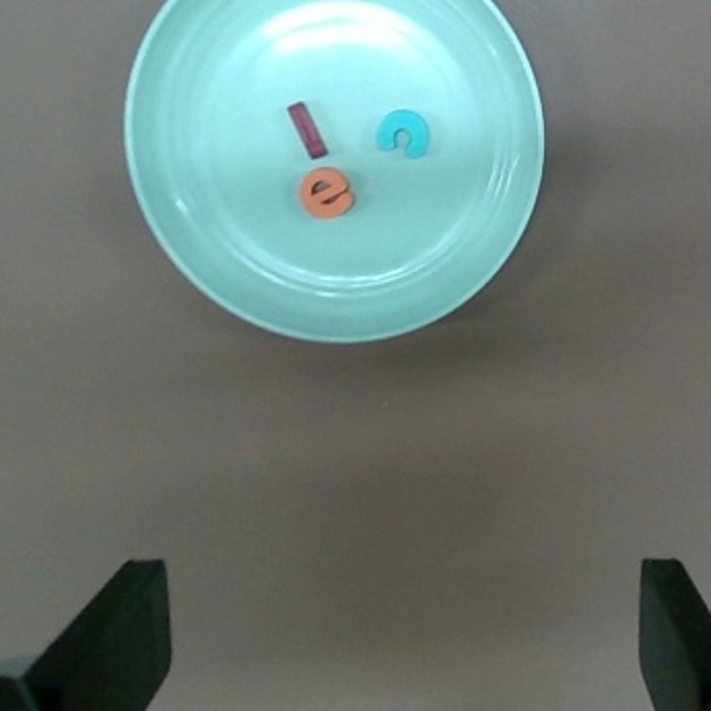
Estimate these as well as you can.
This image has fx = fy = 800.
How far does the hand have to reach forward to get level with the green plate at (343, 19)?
Roughly 0.233 meters ahead of the tips.
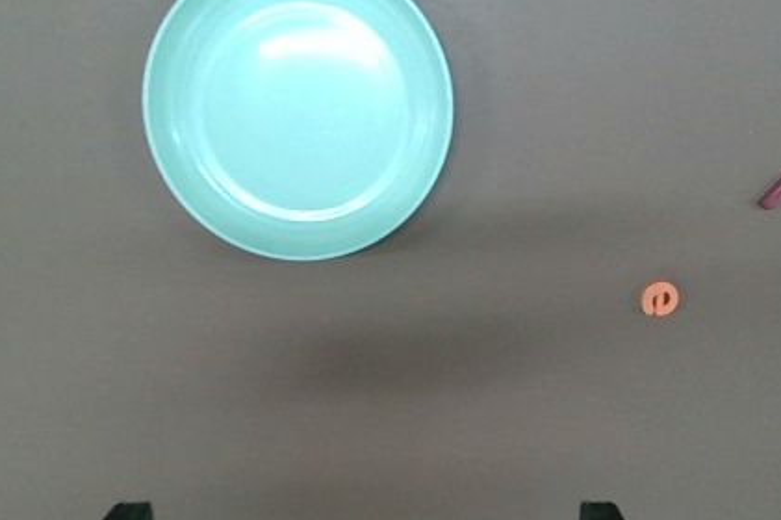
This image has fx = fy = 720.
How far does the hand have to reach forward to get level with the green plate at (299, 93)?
Roughly 0.324 meters ahead of the tips.
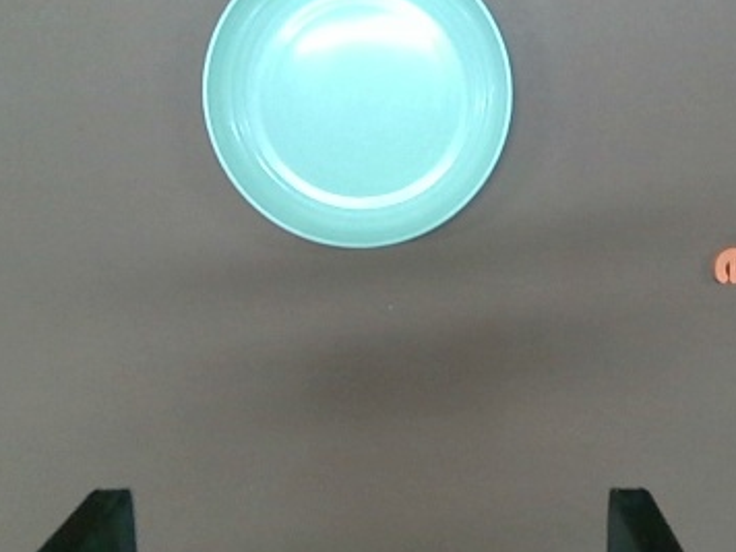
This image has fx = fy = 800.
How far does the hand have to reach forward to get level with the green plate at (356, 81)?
Roughly 0.378 meters ahead of the tips.
